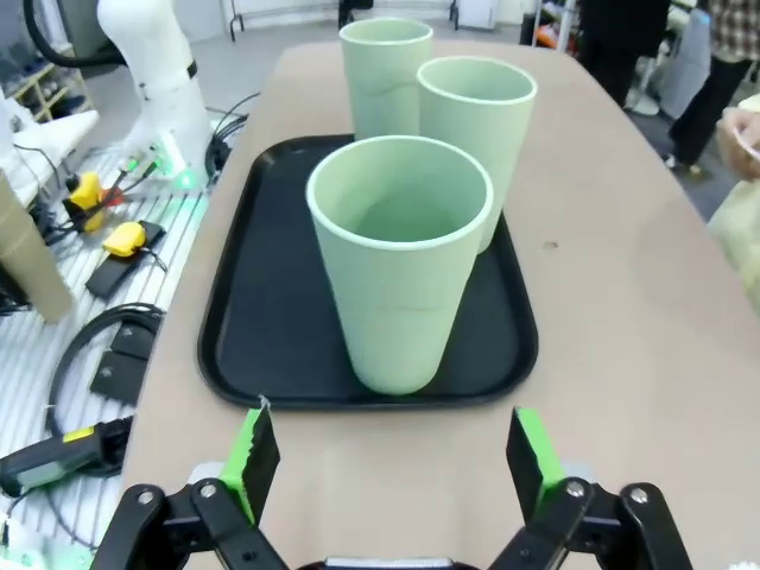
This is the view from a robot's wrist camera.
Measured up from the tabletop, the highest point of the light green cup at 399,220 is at 16 centimetres.
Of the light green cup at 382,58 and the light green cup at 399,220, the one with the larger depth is the light green cup at 382,58.
